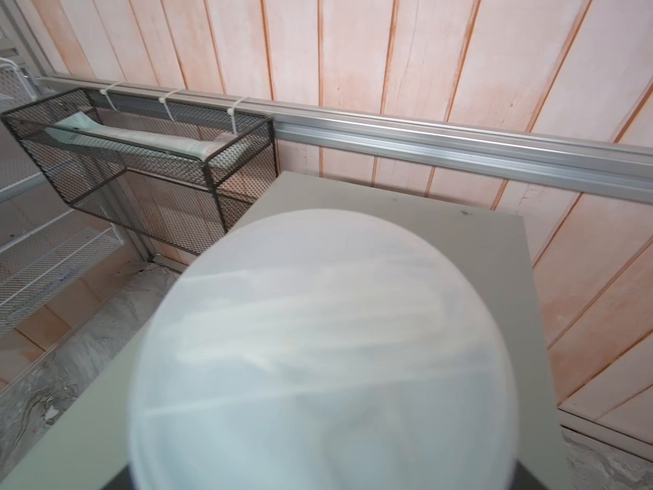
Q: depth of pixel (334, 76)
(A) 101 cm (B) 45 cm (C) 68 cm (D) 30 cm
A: (D)
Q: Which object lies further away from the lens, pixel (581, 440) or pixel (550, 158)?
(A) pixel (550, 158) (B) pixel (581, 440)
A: (B)
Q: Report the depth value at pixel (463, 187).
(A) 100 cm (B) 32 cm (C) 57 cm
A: (B)
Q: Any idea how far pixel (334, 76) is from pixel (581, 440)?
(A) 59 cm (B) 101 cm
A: (A)
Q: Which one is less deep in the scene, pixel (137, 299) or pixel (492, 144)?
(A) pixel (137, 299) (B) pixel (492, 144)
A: (B)
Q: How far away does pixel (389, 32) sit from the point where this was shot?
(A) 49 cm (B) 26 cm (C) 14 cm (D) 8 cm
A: (B)
